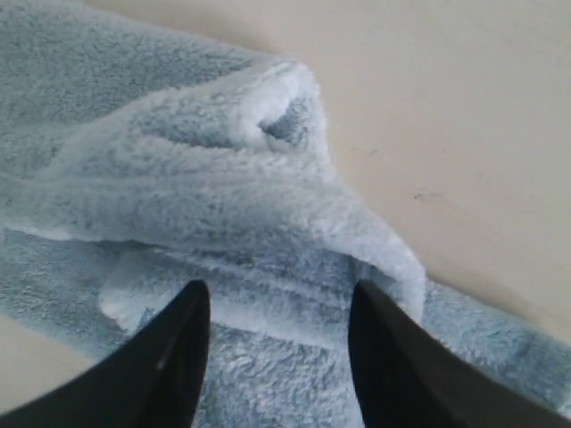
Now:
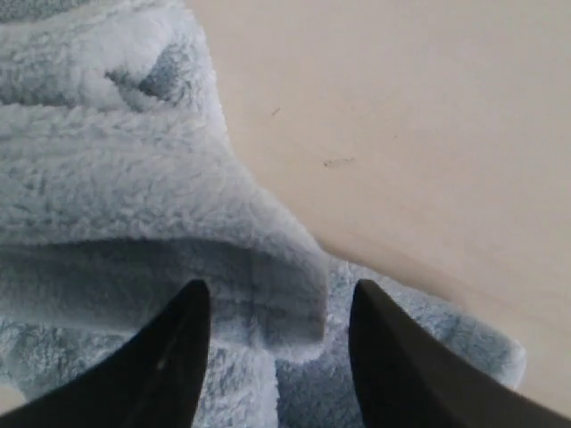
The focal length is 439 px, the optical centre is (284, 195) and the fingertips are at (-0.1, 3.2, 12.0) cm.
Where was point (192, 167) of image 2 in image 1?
[325, 196]
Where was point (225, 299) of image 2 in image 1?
[333, 305]
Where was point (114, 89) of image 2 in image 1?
[262, 135]
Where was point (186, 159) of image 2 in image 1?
[320, 189]
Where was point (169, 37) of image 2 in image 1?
[296, 93]
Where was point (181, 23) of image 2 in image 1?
[304, 82]
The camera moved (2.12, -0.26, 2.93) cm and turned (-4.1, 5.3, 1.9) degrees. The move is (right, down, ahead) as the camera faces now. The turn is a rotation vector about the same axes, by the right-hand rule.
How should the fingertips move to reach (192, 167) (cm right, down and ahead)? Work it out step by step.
Same point in image 1: (325, 196)
Lens distortion: small
Corrected for the turn = (325, 196) rotated by (4.1, -5.3, -1.9) degrees = (284, 164)
Disparity in x = 284 - 192 = 92 px
Pixels from centre = 284 - 284 = 0 px
Depth = (focal length × move right - pixels from centre × move ahead) / disparity = (439 × 2.12 - 0 × 2.93) / 92 = (930.68 - 0) / 92 = 930.68 / 92 = 10.1 cm
Right of the camera = (x - centre x) × depth / focal length = (192 - 284) × 10.1 / 439 = -2.1 cm
Down from the camera = (y - centre y) × depth / focal length = (167 - 195) × 10.1 / 439 = -0.6 cm
From the fingertips = (right, down, depth) - fingertips = (-2.1, -0.6, 10.1) - (-0.1, 3.2, 12.0) = (-2.0, -3.8, -1.9) cm
Would the fingertips close on that exact spot? no
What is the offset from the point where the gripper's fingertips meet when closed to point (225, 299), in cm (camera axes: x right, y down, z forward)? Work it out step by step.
Same point in image 1: (333, 305)
Lens distortion: small
Corrected for the turn = (333, 305) rotated by (4.1, -5.3, -1.9) degrees = (295, 271)
Disparity in x = 295 - 225 = 70 px
Pixels from centre = 295 - 284 = 11 px
Depth = (focal length × move right - pixels from centre × move ahead) / disparity = (439 × 2.12 - 11 × 2.93) / 70 = (930.68 - 32.23) / 70 = 898.45 / 70 = 12.8 cm
Right of the camera = (x - centre x) × depth / focal length = (225 - 284) × 12.8 / 439 = -1.7 cm
Down from the camera = (y - centre y) × depth / focal length = (299 - 195) × 12.8 / 439 = 3.0 cm
From the fingertips = (right, down, depth) - fingertips = (-1.7, 3.0, 12.8) - (-0.1, 3.2, 12.0) = (-1.6, -0.2, 0.8) cm
Would the fingertips close on that exact spot? maybe
